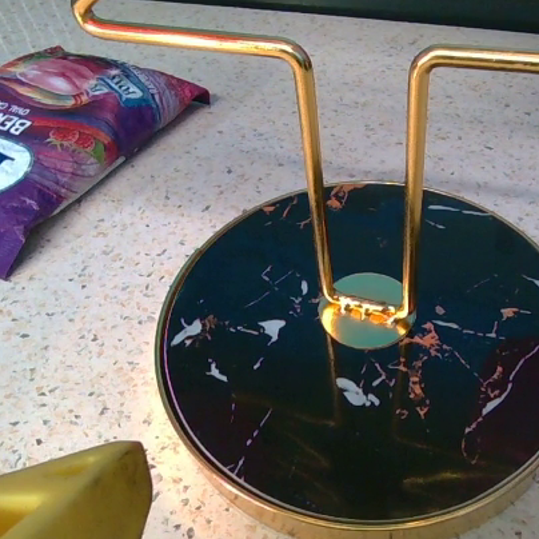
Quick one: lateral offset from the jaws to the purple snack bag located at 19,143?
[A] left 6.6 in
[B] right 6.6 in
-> [A]
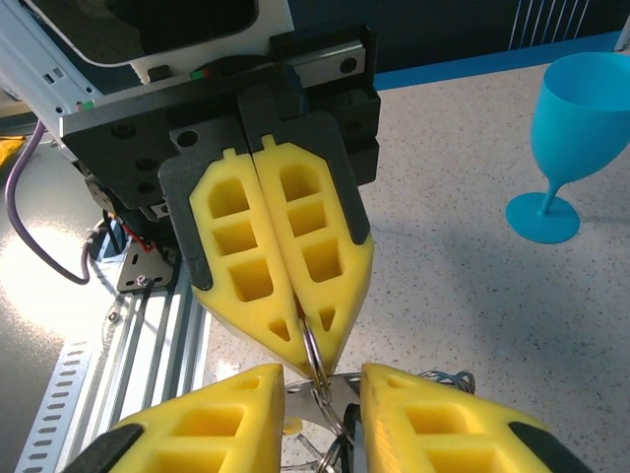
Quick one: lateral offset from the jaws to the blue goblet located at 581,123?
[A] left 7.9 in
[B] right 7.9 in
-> [B]
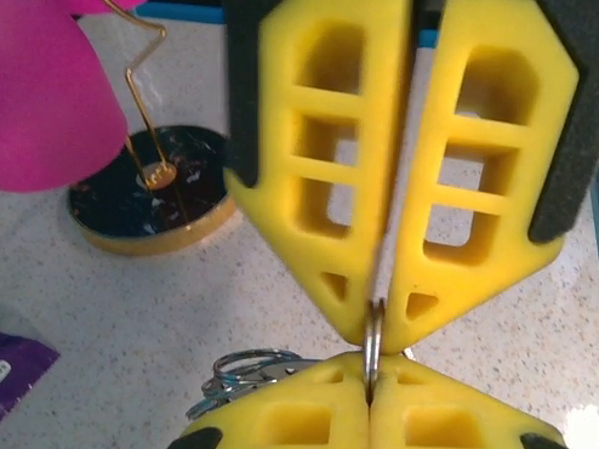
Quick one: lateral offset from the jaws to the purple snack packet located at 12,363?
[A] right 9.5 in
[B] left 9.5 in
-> [B]
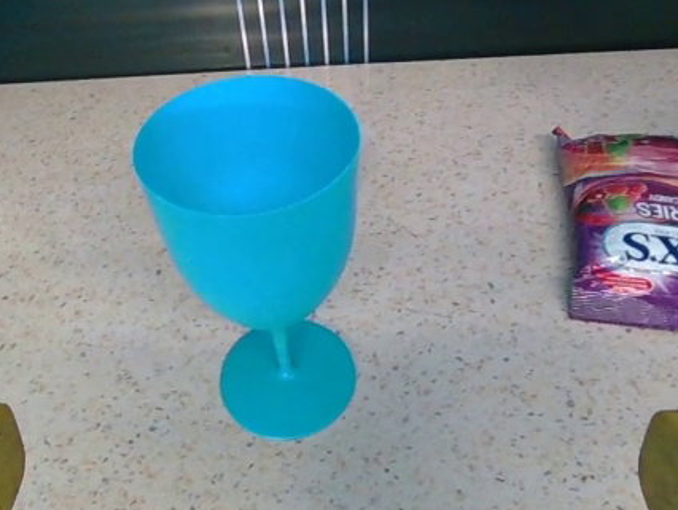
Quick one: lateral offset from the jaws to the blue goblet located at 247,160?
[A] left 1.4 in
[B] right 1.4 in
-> [A]
